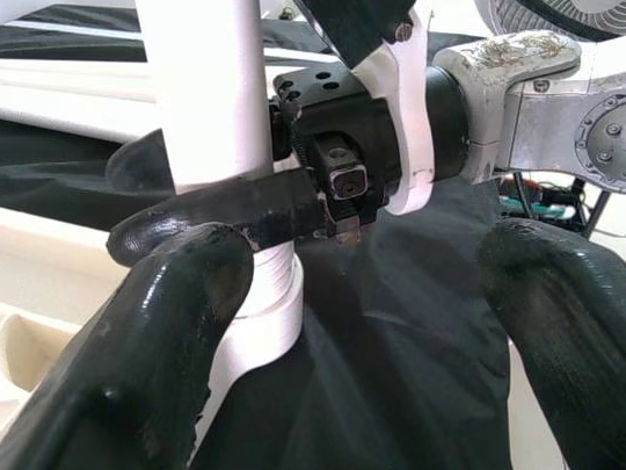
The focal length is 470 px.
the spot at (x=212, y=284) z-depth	8.3 centimetres
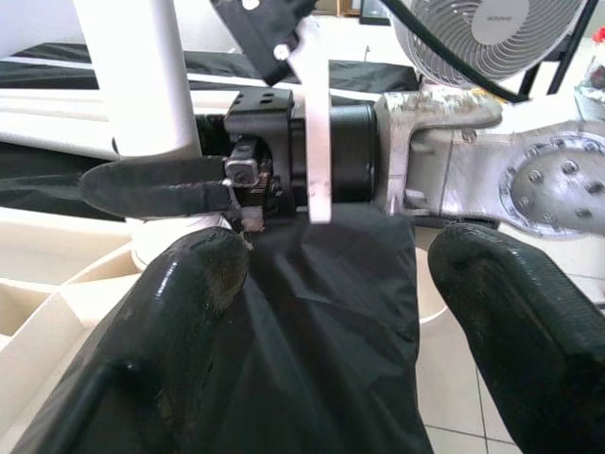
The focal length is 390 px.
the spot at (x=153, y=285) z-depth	6.9 centimetres
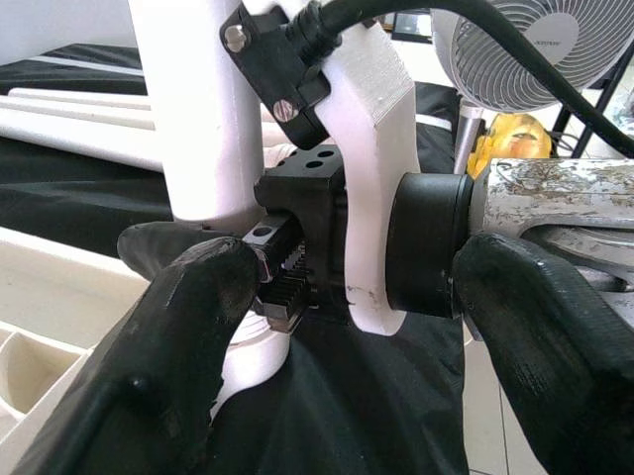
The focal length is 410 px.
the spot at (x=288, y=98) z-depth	10.1 centimetres
